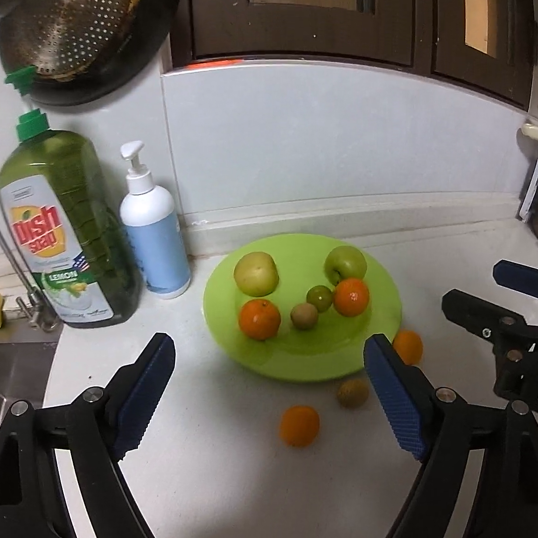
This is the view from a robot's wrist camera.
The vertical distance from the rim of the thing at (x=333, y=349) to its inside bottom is 15 mm.
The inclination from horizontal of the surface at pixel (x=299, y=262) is 14 deg.
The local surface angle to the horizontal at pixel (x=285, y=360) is 17 deg.
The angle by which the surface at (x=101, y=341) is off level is 0 deg.
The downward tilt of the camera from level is 41 deg.
